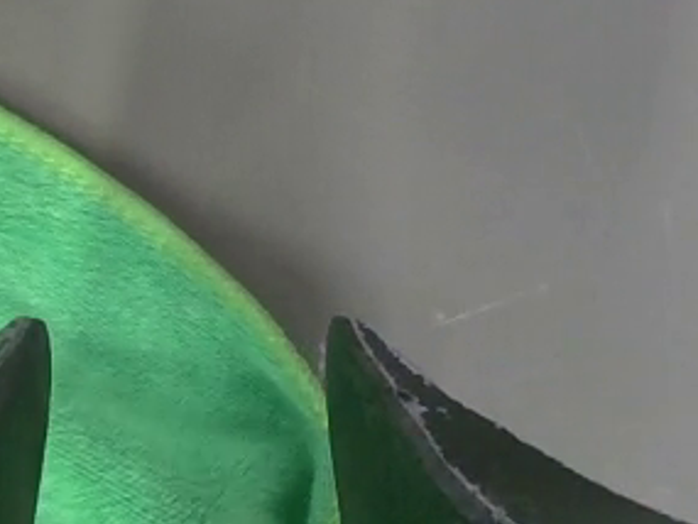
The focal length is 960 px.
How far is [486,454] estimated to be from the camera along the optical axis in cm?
9.6

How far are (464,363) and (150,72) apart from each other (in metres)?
0.081

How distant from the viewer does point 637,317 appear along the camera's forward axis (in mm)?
189

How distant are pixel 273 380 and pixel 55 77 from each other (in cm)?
6.9

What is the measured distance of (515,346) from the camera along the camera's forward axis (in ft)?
0.618

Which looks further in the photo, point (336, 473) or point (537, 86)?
point (537, 86)

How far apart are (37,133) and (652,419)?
12.8cm

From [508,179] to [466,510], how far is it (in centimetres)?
10.9

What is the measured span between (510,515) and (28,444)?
0.070 m

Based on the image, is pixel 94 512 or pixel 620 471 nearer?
pixel 94 512

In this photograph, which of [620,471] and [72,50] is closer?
[72,50]

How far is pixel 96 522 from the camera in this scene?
0.570ft

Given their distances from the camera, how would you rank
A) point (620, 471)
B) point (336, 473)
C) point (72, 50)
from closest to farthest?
point (336, 473)
point (72, 50)
point (620, 471)

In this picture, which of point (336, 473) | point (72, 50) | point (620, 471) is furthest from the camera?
point (620, 471)

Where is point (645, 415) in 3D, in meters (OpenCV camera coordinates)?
(0.055, 0.029, 0.193)

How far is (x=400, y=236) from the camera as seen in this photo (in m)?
0.183

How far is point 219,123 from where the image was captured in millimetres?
176

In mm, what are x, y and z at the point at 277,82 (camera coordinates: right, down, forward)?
(-13, -33, 175)

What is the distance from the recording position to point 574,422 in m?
0.192

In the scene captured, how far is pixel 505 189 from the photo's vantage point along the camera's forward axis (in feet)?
0.599

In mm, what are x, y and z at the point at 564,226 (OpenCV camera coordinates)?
(39, -7, 185)

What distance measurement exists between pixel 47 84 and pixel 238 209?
43 mm

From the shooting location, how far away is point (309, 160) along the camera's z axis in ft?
0.586
